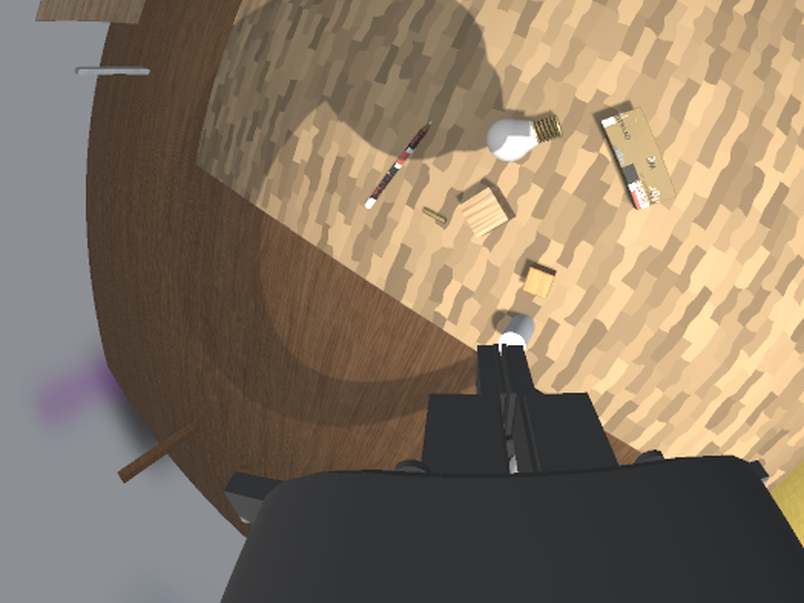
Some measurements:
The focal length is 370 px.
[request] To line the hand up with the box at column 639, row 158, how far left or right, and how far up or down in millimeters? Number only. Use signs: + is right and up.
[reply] 154, 62
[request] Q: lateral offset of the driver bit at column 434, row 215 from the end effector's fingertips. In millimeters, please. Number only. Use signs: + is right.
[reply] -42
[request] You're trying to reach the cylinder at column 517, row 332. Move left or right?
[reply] right
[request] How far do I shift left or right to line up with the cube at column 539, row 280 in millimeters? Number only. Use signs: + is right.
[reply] 71
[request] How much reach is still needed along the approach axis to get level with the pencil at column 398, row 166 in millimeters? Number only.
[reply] 360
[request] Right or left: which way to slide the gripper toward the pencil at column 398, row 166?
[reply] left
